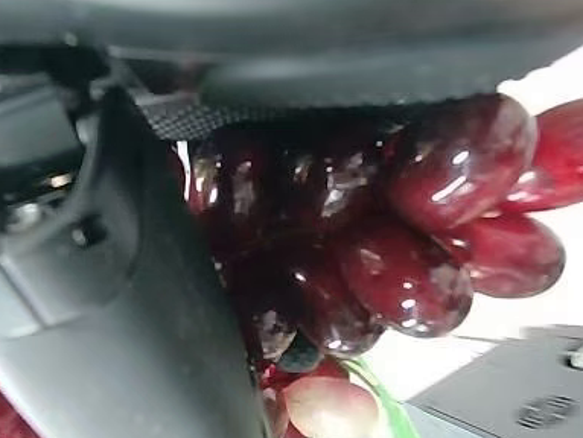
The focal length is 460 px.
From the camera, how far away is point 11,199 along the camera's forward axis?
0.058 metres

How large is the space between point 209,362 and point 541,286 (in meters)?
0.080

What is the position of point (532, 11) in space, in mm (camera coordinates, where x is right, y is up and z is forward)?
(25, 22, 56)

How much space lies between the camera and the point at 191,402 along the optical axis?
74 millimetres

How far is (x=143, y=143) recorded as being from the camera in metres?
0.067

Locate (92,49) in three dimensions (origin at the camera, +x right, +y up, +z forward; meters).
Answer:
(-0.024, 0.020, 0.055)

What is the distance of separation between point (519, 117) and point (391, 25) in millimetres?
47

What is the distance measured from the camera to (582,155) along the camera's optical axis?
102 millimetres

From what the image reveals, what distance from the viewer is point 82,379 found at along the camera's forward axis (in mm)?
60

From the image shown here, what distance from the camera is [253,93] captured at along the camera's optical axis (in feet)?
0.206

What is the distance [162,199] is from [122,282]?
0.051 ft

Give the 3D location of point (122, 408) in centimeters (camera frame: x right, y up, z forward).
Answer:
(-2.6, -2.9, 6.6)

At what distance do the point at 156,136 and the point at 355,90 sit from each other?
3.1cm

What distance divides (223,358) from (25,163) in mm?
46

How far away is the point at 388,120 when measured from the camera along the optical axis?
94mm

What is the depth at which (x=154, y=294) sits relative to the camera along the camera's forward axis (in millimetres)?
63

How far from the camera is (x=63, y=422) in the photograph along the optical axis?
64 millimetres

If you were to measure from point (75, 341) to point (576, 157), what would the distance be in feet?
0.328
